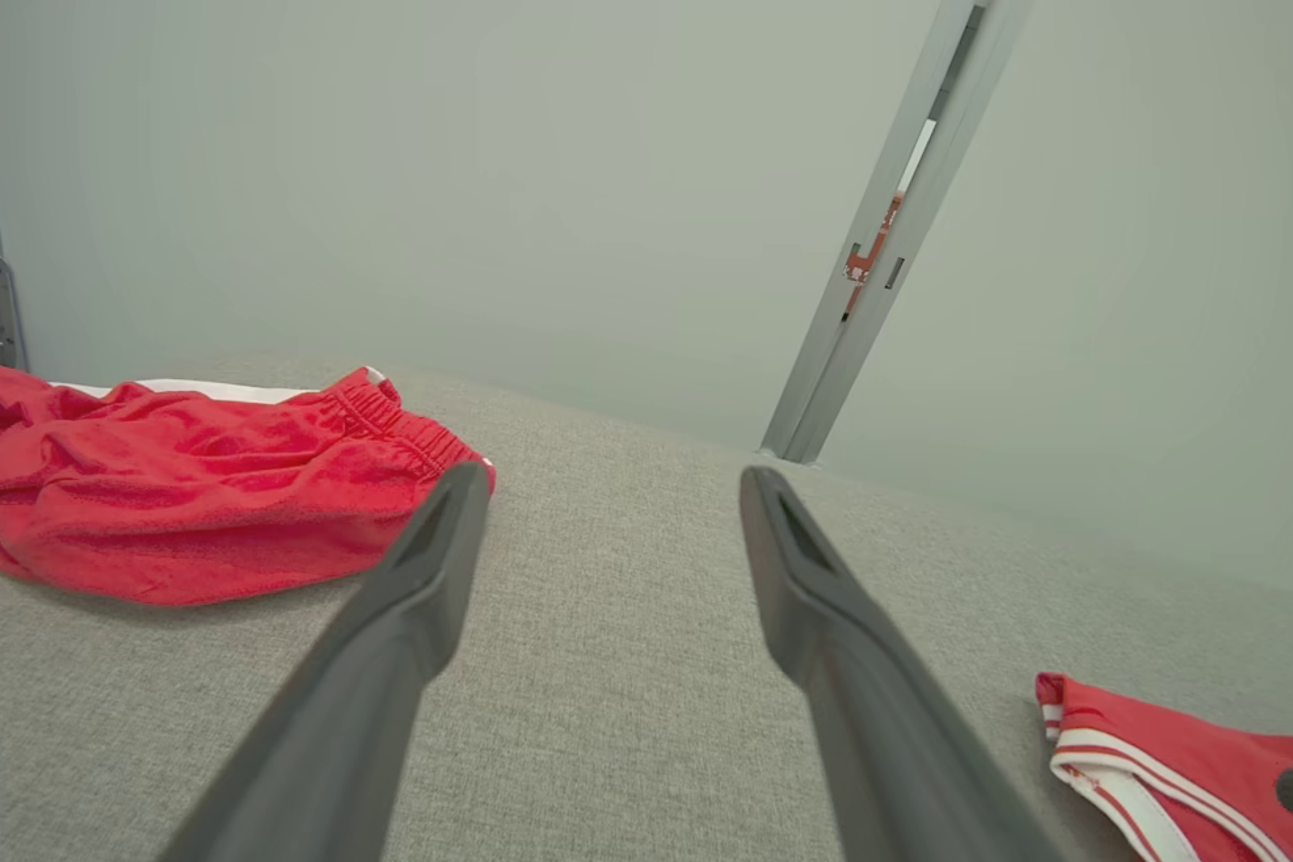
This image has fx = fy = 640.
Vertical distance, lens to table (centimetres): 20.8
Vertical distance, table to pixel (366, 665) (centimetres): 14.8
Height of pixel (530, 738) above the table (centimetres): 0.0
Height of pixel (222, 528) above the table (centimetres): 3.6
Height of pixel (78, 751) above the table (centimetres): 0.0
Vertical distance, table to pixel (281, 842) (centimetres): 14.6
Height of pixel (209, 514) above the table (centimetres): 4.3
